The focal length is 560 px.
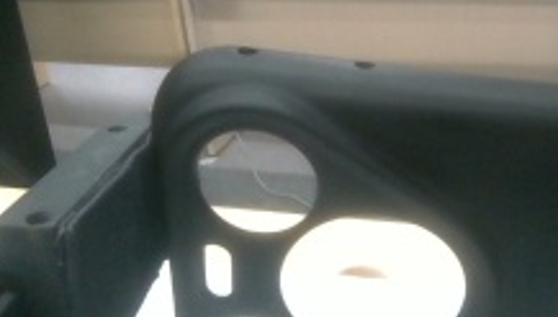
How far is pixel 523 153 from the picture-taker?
0.08 meters

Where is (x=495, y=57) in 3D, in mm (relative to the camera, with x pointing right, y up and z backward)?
(622, 287, -1531)

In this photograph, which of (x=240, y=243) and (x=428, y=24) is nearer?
(x=240, y=243)

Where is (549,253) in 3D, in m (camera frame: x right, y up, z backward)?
(0.040, -0.014, -0.081)

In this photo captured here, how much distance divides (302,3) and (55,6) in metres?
0.83

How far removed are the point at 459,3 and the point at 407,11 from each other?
0.15m

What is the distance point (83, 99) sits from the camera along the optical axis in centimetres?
211.3

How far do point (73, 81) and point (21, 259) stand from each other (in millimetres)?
2137

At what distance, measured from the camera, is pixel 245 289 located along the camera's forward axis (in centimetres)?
9.1

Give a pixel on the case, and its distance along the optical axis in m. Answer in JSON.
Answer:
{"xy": [518, 179], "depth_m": 0.077}

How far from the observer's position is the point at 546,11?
1.42 m

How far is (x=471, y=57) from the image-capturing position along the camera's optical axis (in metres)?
1.55

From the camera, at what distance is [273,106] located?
7.8 centimetres

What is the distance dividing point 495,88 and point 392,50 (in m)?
1.60

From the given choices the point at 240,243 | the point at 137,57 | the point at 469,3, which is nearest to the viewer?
the point at 240,243

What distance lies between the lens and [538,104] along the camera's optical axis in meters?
0.07

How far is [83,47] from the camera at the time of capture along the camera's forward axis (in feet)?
6.27

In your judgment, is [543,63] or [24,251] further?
[543,63]
